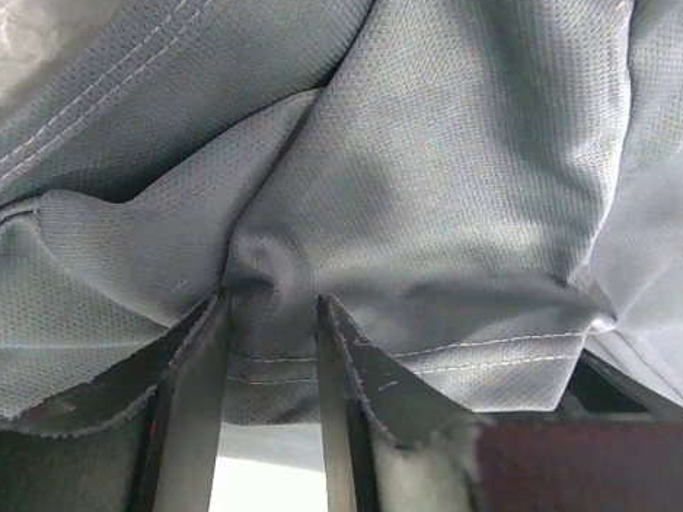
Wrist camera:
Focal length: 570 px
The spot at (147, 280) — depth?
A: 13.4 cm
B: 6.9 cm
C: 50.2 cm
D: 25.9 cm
A: 13.4 cm

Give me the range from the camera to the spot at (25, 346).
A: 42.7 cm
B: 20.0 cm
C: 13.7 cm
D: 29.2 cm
C: 13.7 cm

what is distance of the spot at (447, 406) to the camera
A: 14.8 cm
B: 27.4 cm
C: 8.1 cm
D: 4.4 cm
C: 8.1 cm

